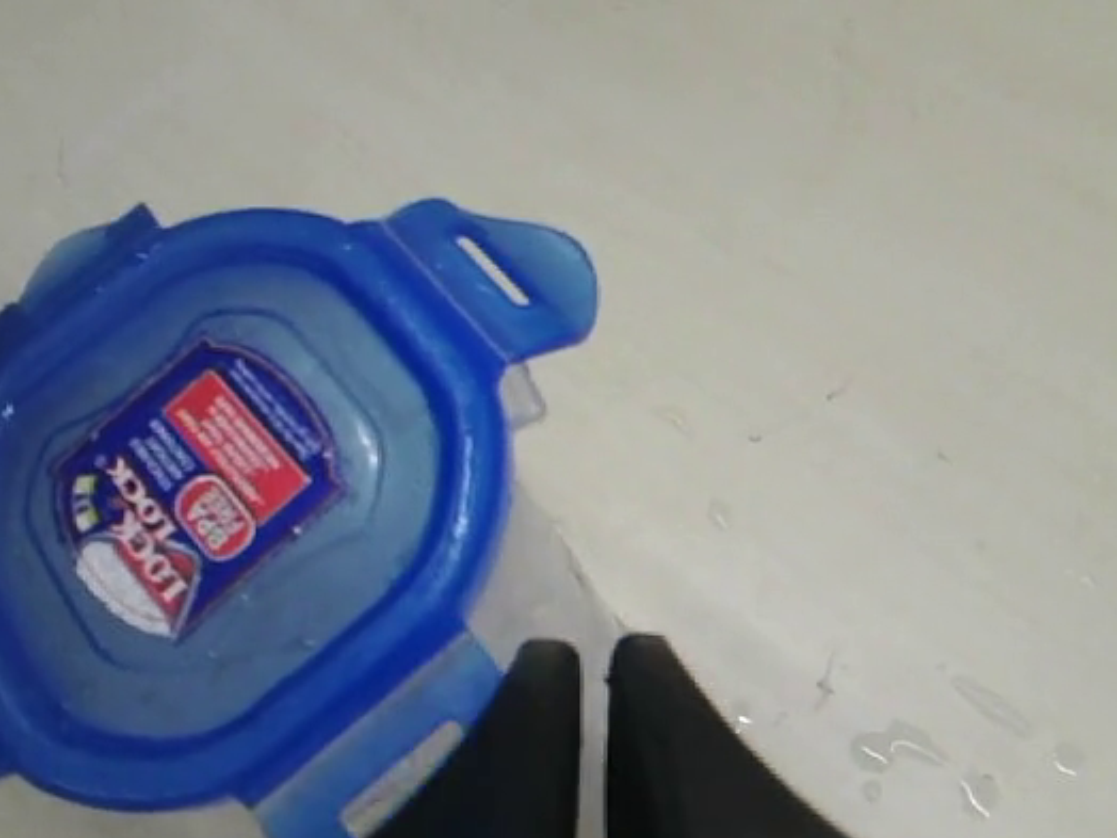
**need width of the small colourful sticker at x=209, y=470
Tell me briefly.**
40 mm

**What depth does the camera see the small colourful sticker at x=209, y=470 at? Tell me briefly.**
Approximately 147 mm.

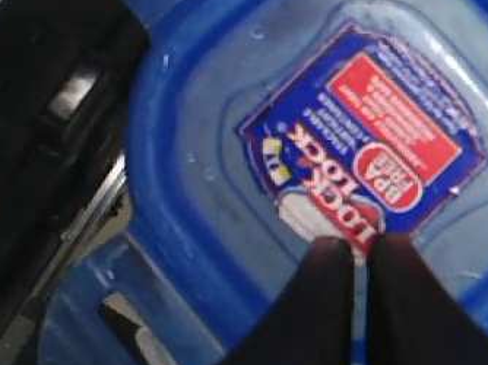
**What depth does the camera see the small colourful sticker at x=363, y=143 at? Tell me briefly.**
Approximately 130 mm.

